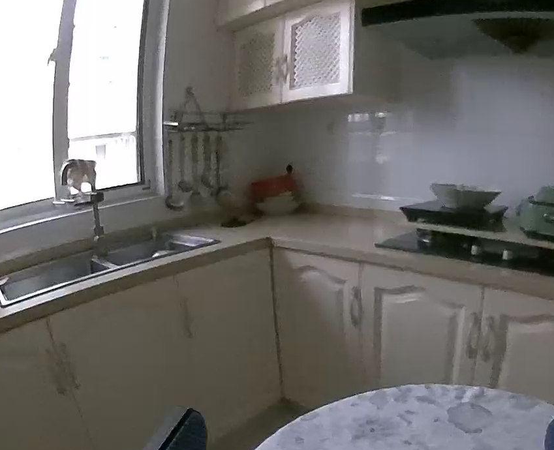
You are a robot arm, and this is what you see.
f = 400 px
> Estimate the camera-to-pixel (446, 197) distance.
About 4.5 ft
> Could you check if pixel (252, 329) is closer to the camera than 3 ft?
No
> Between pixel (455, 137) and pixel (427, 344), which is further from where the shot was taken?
Pixel (455, 137)
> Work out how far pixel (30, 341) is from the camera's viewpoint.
About 3.3 ft
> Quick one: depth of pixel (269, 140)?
About 7.9 ft
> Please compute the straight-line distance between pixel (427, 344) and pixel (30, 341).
About 4.2 ft
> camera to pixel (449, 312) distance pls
About 4.1 ft
